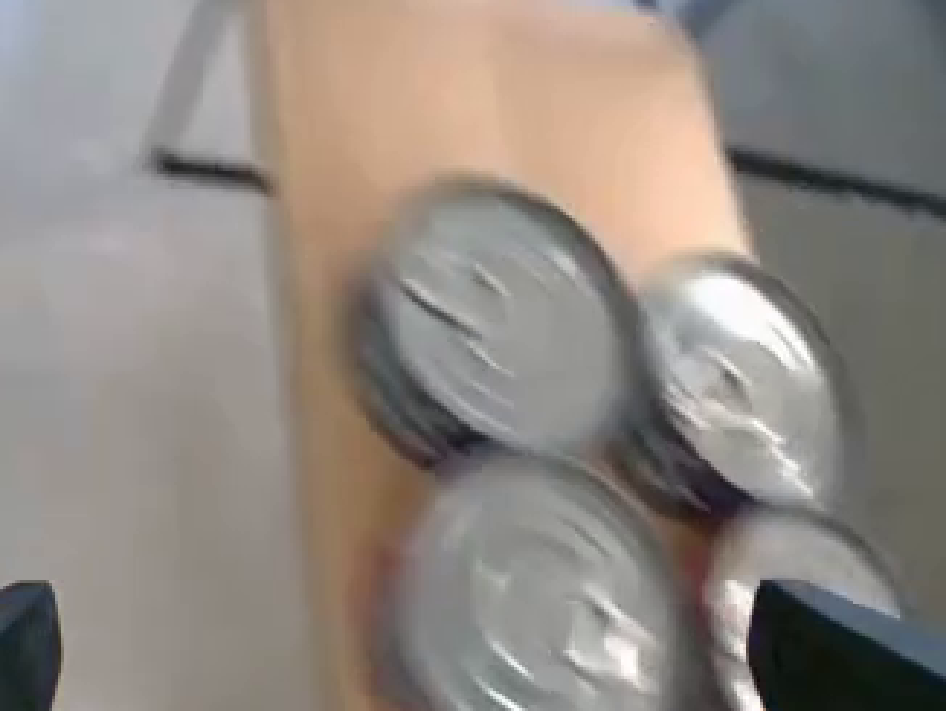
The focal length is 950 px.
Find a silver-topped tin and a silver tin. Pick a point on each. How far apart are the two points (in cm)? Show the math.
Silver-topped tin: pixel (494, 314), depth ≈ 26.8 cm
Silver tin: pixel (538, 610), depth ≈ 23.8 cm
Gap across the image ≈ 8.0 cm
Depth gap = 26.8 - 23.8 = 3.0 cm
Distance = √(gap across the image² + depth gap²) = √(8.0² + 3.0²) = 8.5 cm
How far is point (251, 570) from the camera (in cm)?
40.7
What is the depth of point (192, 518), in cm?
40.4
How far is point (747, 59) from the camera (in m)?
2.144
